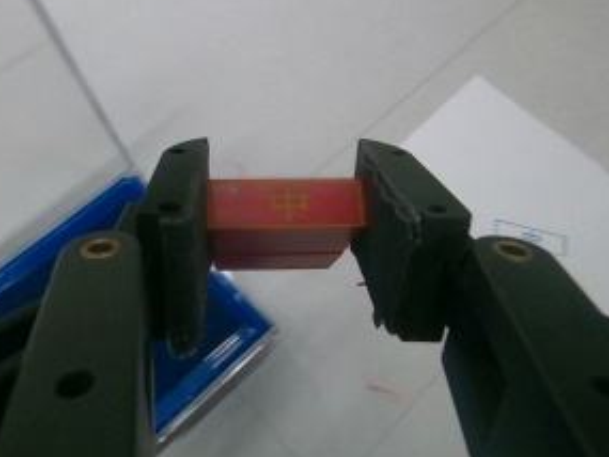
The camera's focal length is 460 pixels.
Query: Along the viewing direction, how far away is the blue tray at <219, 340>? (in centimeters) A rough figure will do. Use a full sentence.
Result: The distance between the lens and the blue tray at <219, 340> is 16cm.
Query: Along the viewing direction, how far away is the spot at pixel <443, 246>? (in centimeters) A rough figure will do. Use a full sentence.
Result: The distance between the lens and the spot at pixel <443, 246> is 8cm.
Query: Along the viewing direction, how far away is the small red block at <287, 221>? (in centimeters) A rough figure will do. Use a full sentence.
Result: The distance between the lens and the small red block at <287, 221> is 10cm.
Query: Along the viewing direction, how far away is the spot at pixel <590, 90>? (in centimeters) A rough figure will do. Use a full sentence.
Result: The distance between the lens and the spot at pixel <590, 90> is 25cm.
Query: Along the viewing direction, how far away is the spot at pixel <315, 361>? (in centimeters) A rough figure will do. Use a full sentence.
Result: The distance between the lens and the spot at pixel <315, 361> is 18cm.
